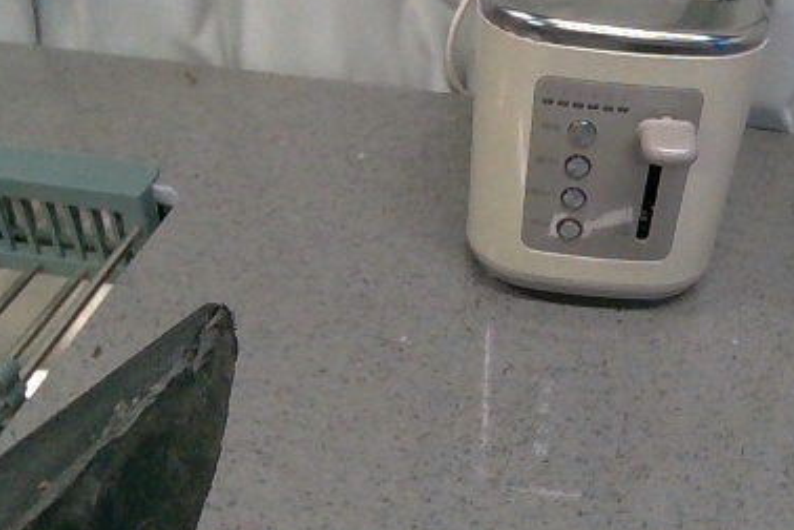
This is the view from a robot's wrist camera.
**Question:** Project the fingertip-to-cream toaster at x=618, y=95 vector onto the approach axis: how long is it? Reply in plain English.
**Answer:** Around 29.8 centimeters forward.

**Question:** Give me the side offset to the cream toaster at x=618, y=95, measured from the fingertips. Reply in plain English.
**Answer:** 4.9 centimeters right.

